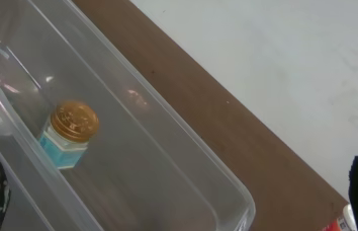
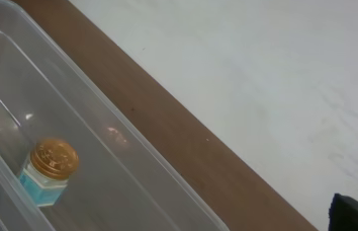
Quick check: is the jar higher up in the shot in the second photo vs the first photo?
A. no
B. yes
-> A. no
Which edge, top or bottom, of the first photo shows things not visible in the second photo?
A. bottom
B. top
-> A. bottom
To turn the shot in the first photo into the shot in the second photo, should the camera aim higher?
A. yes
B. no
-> A. yes
